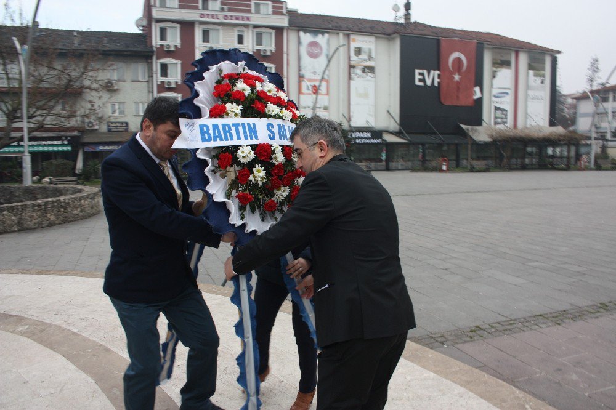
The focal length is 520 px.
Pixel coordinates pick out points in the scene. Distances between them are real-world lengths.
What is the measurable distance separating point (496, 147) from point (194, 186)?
44584 millimetres

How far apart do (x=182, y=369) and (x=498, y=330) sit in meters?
2.90

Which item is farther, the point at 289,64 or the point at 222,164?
the point at 289,64

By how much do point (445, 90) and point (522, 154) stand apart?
874 cm

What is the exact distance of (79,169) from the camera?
3512 centimetres

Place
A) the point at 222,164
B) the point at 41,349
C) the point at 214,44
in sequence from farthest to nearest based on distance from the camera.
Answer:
1. the point at 214,44
2. the point at 41,349
3. the point at 222,164

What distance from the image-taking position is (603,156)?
4638 centimetres

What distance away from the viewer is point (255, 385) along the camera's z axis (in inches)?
118

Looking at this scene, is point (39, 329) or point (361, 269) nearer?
point (361, 269)

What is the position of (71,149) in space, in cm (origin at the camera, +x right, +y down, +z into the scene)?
(-1674, -390, 3653)

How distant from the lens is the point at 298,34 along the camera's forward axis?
42281 millimetres

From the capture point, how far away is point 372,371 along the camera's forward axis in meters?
2.32

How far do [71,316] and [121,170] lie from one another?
3029 millimetres

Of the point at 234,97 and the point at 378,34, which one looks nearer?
the point at 234,97

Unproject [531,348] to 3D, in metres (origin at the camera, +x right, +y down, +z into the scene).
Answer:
(1.90, 1.22, 4.41)

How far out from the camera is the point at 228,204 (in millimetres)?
2785

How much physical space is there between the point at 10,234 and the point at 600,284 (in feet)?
34.9

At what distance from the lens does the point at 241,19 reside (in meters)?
40.8

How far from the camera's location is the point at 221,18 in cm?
4050

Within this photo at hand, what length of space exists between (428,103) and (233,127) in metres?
45.4

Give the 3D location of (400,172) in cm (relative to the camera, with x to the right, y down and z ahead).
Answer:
(668, -239, 3750)

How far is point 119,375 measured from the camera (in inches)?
145

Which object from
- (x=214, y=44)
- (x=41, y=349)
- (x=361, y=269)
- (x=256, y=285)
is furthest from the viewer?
(x=214, y=44)
